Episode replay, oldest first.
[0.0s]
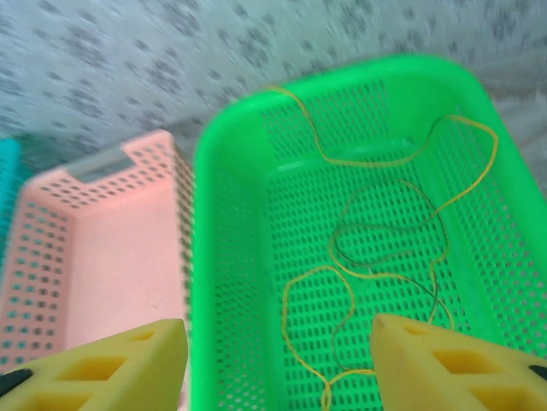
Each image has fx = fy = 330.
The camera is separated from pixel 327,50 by 395 millimetres.
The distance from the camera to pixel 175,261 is 397 millimetres.
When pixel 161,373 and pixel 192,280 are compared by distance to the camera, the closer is pixel 161,373.
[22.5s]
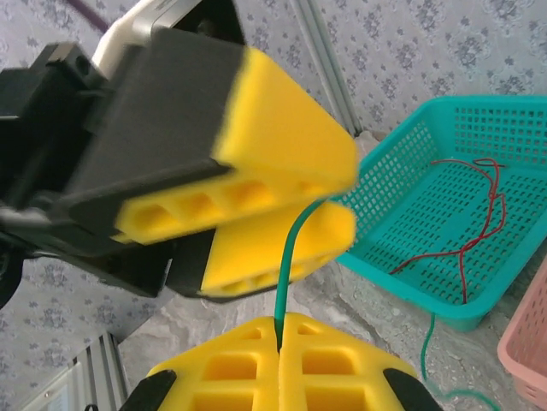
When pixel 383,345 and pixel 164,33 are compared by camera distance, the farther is pixel 383,345.
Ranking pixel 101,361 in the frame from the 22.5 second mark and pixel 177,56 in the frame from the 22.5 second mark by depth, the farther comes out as pixel 101,361 in the frame from the 22.5 second mark.
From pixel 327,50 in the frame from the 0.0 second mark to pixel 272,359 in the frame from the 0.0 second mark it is 345 millimetres.
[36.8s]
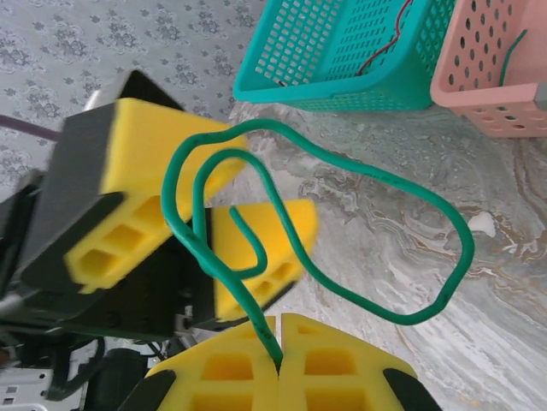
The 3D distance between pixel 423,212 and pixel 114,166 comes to 277 millimetres.
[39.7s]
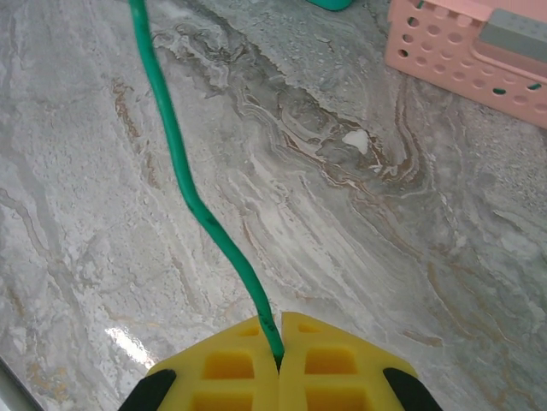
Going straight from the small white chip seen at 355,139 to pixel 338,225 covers 71 millimetres.
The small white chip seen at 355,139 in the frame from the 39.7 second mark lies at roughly 262 millimetres from the camera.
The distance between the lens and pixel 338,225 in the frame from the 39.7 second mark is 243 millimetres.
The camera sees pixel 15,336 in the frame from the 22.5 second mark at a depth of 587 millimetres.
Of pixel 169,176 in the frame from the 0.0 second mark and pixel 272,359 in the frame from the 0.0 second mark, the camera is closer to pixel 272,359 in the frame from the 0.0 second mark.
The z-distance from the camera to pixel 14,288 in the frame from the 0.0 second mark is 363 millimetres.
